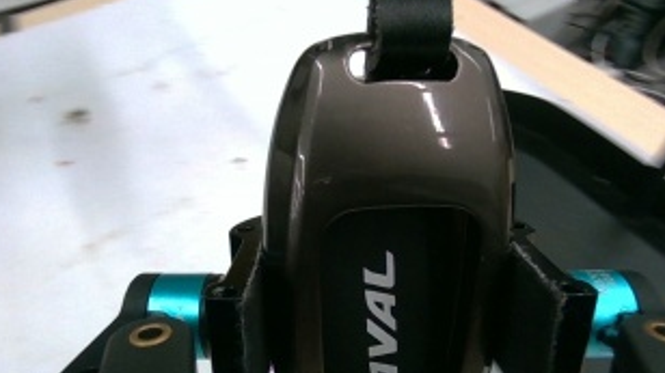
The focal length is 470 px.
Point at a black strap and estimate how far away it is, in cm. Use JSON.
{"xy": [409, 26], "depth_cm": 7.2}
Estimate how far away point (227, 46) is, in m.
0.445
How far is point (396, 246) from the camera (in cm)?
8.1
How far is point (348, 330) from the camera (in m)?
0.086
